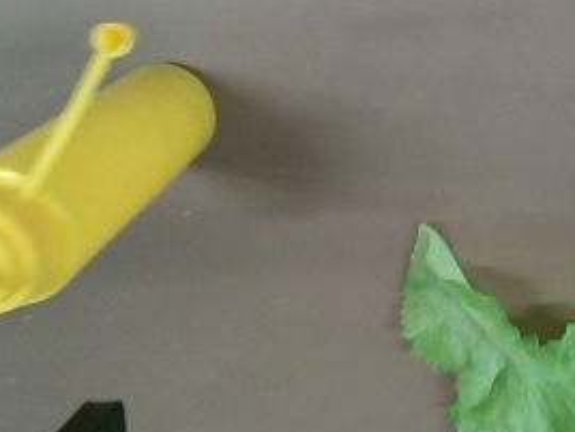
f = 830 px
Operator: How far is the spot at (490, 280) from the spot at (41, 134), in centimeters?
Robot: 21.0 cm
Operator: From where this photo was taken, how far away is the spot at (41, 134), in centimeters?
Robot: 30.6 cm
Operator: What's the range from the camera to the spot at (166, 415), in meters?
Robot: 0.468 m
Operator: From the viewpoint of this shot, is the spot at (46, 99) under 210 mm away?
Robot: no
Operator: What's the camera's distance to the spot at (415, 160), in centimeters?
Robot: 37.7 cm
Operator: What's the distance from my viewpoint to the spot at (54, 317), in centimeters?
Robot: 45.8 cm
